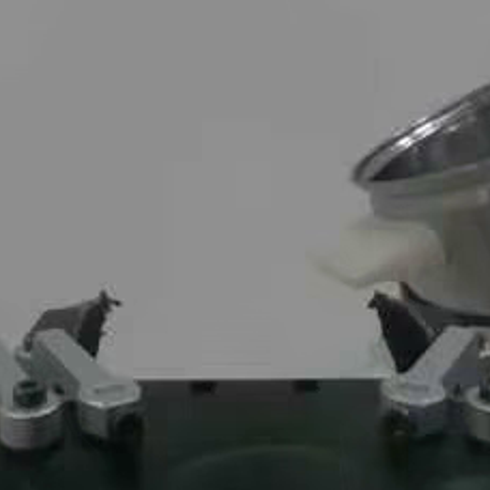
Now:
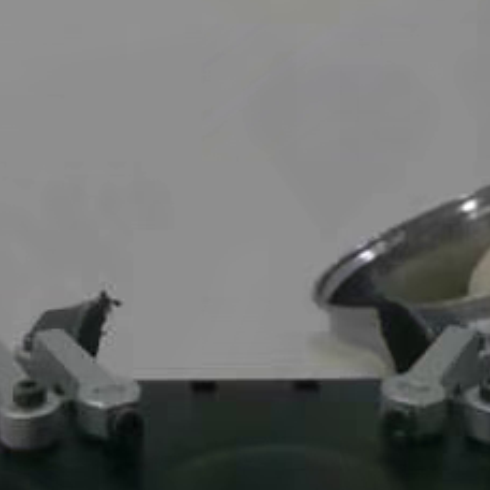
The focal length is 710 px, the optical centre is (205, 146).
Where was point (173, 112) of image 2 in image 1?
[194, 20]
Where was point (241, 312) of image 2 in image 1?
[276, 217]
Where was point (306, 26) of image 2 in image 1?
out of view
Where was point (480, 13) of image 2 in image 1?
out of view
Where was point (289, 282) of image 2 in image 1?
[322, 185]
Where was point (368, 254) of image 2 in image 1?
[408, 140]
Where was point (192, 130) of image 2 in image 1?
[215, 37]
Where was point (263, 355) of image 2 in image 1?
[300, 258]
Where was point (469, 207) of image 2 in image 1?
out of view
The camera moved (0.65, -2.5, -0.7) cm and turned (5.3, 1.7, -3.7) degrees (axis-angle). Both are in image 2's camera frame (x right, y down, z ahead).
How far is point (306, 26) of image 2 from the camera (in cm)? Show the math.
In image 1: out of view, so can't triangulate
Depth ≈ 68.7 cm
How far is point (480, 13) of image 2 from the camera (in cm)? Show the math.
In image 1: out of view, so can't triangulate
Depth ≈ 70.0 cm
